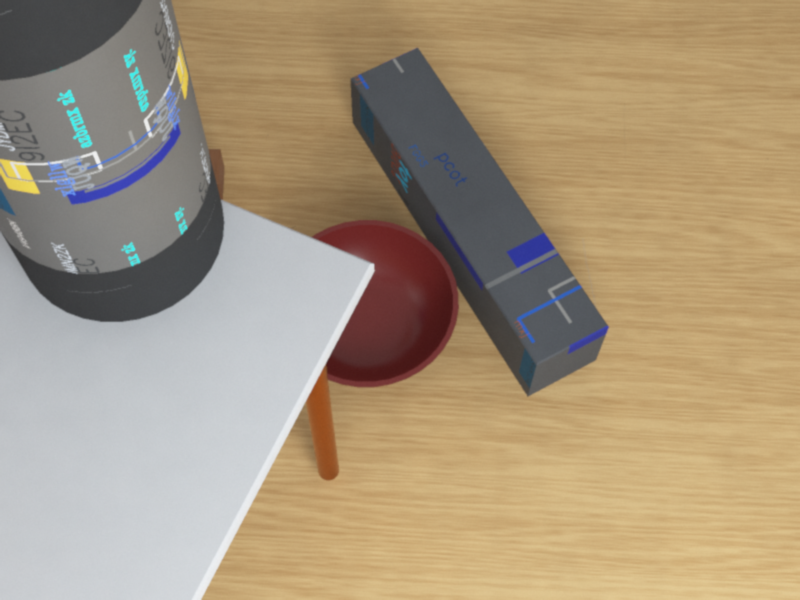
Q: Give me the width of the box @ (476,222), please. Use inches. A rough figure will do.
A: 2in.
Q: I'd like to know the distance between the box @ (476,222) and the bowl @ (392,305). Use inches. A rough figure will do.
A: 3in.
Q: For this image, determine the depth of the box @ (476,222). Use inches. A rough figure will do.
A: 26in.
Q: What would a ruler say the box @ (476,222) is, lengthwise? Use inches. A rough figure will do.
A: 8in.
